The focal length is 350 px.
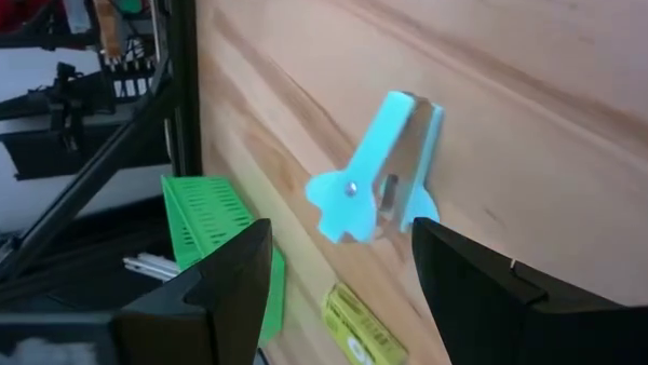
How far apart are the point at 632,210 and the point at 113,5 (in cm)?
141.2

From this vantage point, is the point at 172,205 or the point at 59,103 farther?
the point at 59,103

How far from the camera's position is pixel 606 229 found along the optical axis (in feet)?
0.288

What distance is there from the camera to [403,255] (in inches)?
6.07

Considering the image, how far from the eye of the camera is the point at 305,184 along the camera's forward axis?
8.38 inches

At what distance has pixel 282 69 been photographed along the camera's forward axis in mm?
201

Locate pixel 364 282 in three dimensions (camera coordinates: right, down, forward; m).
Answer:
(0.021, 0.052, 0.185)

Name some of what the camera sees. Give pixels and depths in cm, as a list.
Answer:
- remover [378, 171]: 11.4 cm

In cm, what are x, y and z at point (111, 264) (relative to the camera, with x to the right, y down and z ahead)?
(-26.9, 10.3, 43.7)

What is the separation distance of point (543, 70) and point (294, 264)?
205 millimetres

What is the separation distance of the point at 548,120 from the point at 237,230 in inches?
9.11

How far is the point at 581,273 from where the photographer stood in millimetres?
95

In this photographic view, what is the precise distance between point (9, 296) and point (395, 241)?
45.5 centimetres

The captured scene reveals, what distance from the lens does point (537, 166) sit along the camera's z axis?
9.8 centimetres

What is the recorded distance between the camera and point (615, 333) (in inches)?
1.74

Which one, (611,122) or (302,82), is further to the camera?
(302,82)

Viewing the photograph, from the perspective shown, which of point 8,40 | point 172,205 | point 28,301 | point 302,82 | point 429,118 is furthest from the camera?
point 8,40

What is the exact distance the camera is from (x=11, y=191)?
305.1 cm
